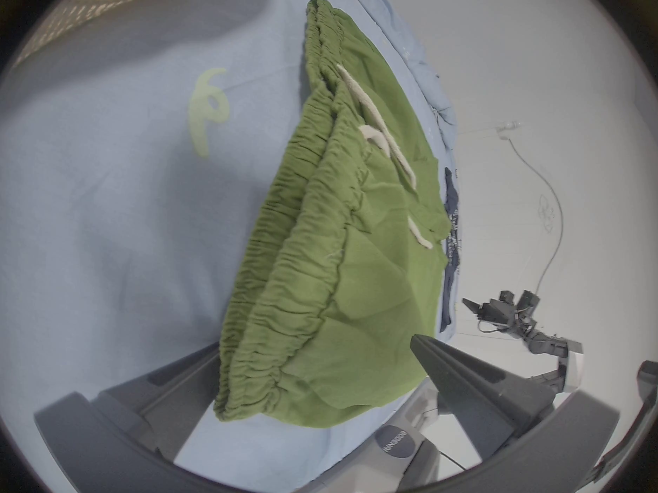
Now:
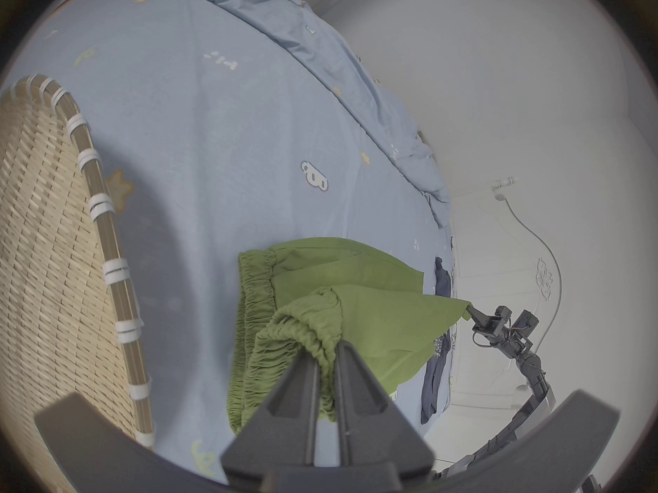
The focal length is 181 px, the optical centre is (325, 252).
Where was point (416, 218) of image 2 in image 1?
[427, 117]
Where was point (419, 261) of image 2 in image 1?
[432, 149]
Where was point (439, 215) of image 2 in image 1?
[446, 136]
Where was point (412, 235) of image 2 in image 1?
[425, 123]
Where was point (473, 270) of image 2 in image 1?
[476, 200]
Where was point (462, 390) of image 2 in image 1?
[466, 318]
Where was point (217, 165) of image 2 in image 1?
out of view
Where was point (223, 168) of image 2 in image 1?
out of view
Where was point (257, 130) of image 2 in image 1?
out of view
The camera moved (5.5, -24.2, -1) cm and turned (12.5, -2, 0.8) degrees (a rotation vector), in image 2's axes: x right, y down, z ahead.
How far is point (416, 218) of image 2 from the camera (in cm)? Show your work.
In image 1: (427, 117)
Lens distortion: too large to triangulate
Depth by eye ≈ 56.9 cm
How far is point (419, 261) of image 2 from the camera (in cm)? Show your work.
In image 1: (432, 149)
Lens distortion: too large to triangulate
Depth by eye ≈ 52.1 cm
